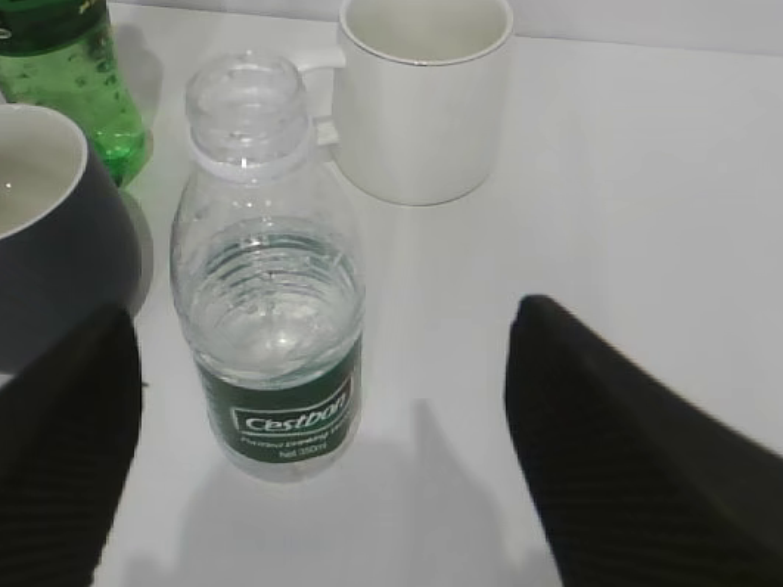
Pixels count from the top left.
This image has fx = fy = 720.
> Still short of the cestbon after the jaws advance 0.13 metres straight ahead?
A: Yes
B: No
B
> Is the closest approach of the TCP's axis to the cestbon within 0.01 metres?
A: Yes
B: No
B
